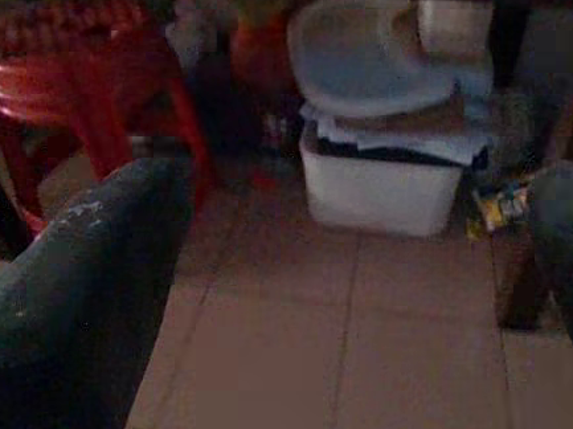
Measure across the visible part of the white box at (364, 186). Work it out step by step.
Physical span ≈ 29.7 cm
Edges: (304, 169), (449, 212)
Span in pixels = √((449 - 304)² + (212 - 169)²) = 151 px
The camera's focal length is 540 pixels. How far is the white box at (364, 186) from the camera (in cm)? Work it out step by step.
Depth = focal length × physical span / span in pixels = 540 × 29.7 / 151 = 106.2 cm
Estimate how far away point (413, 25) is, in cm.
114.4
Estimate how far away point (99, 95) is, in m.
0.813
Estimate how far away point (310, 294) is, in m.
0.992
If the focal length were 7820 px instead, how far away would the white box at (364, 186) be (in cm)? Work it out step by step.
Depth = focal length × physical span / span in pixels = 7820 × 29.7 / 151 = 1538.1 cm
